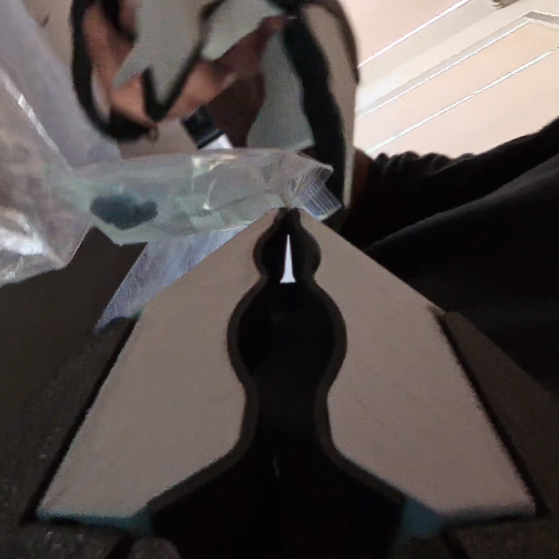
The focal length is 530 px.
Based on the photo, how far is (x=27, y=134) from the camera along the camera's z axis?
1.038 feet

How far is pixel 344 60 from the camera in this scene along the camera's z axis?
221 millimetres

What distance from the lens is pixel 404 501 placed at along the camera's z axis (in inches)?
2.58

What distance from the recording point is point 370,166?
1.432 feet

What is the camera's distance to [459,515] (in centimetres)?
6.4

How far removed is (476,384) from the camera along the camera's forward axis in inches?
3.18

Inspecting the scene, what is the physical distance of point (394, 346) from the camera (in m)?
0.089

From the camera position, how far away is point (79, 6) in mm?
221
